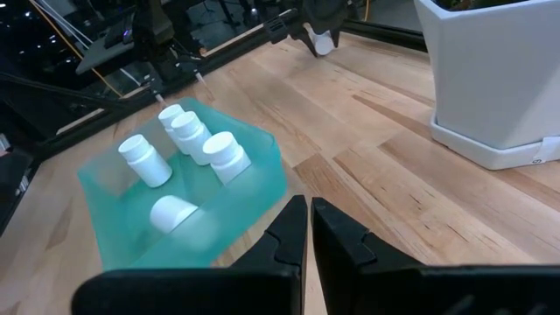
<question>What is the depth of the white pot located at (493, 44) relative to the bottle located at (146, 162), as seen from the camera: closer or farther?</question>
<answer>Closer</answer>
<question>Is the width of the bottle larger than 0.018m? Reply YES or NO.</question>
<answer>YES</answer>
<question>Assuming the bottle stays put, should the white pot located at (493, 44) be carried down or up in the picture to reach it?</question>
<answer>Down</answer>
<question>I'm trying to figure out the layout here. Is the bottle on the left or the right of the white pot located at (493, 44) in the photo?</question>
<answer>Left</answer>
